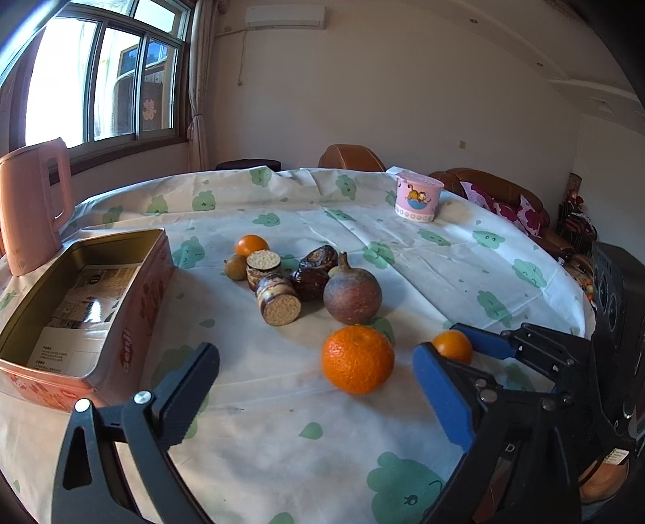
Range to pixel <465, 357> (m)? -> 0.14 meters.
What is the distance between the camera and pixel <494, 188> (m)? -> 2.16 meters, roughly.
which one is more distant pixel <234, 124> or pixel <439, 293> -> Pixel <234, 124> is farther.
Distance of pixel <456, 260> from the lens (m)? -> That's 0.32 meters.
Depth estimate for pixel <225, 141>, please. Use m. -> Depth: 2.16 meters.
